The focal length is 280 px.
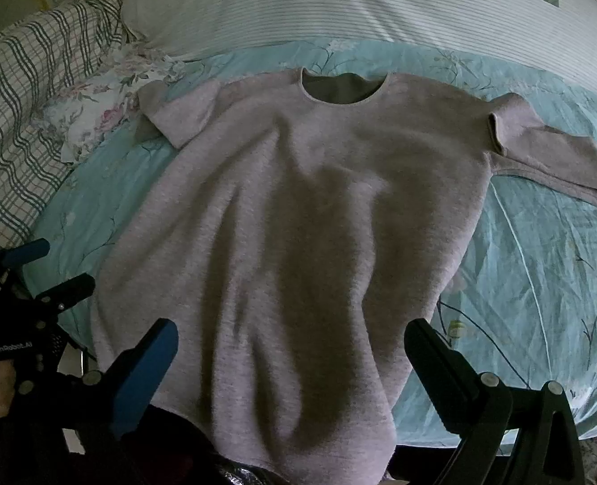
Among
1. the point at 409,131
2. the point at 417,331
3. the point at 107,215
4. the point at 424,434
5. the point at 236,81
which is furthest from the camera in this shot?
the point at 236,81

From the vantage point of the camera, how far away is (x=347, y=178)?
247 millimetres

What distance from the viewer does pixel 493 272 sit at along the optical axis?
17.9 centimetres

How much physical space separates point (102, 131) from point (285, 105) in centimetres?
50.7

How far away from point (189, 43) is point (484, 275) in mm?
849

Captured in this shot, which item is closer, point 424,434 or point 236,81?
point 424,434

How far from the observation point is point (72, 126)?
0.47 m

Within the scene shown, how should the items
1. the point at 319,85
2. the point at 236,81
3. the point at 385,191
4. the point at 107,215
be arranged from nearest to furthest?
the point at 385,191, the point at 107,215, the point at 319,85, the point at 236,81

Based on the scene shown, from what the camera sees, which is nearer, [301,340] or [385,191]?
[301,340]

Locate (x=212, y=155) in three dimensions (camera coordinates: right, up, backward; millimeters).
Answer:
(-119, 122, -360)

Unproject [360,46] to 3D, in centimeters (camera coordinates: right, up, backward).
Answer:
(14.0, 43.0, -48.3)

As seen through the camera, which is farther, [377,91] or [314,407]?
[377,91]

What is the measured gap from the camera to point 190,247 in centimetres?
25.6

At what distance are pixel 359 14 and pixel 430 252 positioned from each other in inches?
23.21

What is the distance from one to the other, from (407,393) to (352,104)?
383 mm

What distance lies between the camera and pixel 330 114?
36.6cm

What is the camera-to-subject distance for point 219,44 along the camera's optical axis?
0.58 metres

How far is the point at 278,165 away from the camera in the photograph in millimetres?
291

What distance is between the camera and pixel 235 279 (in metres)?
0.21

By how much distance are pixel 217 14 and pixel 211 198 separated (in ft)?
1.93

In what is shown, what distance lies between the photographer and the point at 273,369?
0.566 feet

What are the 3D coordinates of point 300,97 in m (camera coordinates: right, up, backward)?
(0.006, 0.235, -0.402)

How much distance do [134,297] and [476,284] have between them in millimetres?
311
